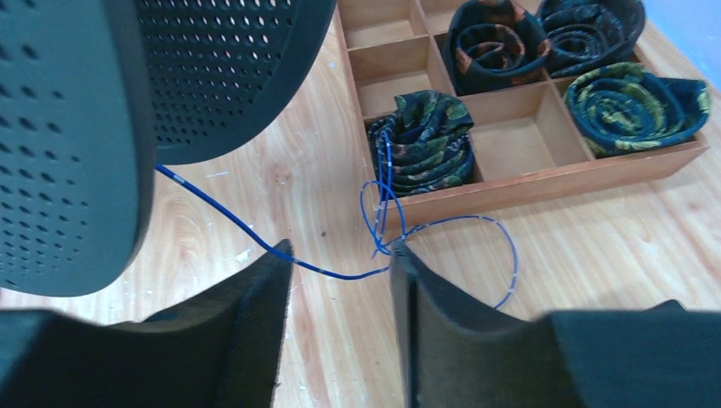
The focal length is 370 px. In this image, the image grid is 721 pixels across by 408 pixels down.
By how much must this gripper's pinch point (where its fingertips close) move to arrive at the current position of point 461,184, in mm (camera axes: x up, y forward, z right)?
(33, 141, 88)

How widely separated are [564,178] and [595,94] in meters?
0.09

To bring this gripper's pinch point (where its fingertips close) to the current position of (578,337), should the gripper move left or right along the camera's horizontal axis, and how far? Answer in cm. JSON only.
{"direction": "right", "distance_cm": 2.6}

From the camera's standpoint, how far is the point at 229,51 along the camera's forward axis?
102 millimetres

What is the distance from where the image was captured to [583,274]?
290 mm

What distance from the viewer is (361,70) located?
37.9cm

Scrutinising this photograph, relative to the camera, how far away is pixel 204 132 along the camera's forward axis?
0.12 m

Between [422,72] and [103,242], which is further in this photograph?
[422,72]

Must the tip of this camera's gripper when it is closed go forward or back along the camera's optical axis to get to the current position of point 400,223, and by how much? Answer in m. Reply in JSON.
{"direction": "forward", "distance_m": 0.162}

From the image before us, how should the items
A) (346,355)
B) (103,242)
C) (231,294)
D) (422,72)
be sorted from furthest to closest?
1. (422,72)
2. (346,355)
3. (231,294)
4. (103,242)

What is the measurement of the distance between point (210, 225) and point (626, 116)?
0.38 meters

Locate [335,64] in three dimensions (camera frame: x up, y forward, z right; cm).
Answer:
(15.7, 41.5, -2.5)

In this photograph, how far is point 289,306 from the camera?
0.11 metres

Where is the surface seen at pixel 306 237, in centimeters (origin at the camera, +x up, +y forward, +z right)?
(-3.2, 32.6, -4.5)

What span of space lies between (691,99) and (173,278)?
0.44 meters

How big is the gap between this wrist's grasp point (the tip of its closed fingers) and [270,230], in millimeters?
197

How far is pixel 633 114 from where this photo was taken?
1.007 feet

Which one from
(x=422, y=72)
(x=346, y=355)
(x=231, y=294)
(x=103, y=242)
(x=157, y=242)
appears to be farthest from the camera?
(x=422, y=72)

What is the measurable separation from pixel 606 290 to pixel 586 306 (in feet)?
0.07

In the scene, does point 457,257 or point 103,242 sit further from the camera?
point 457,257

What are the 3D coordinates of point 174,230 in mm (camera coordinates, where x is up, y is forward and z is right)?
(-27, 342, -171)

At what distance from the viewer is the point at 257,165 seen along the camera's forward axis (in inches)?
14.37

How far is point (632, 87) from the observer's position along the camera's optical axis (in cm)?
30.7

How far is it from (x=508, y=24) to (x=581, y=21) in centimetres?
7.9

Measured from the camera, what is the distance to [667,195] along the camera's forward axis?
0.31m

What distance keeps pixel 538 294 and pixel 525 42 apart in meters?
0.22

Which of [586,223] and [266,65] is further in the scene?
[586,223]
